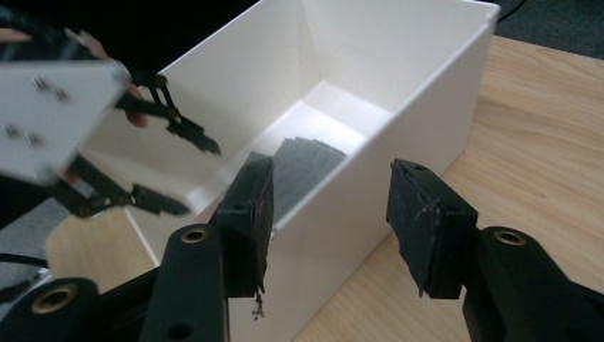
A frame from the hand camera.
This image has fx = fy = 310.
| point (101, 183) depth value | 8 inches. |
| point (261, 24) depth estimate | 13 inches. |
| 3D dist point (261, 24) to point (204, 191) | 8 inches. |
| spatial distance point (325, 237) to point (161, 168) | 9 inches. |
| depth offset point (250, 34) relative to point (325, 237) | 5 inches. |
| point (289, 203) z distance from camera | 13 inches. |
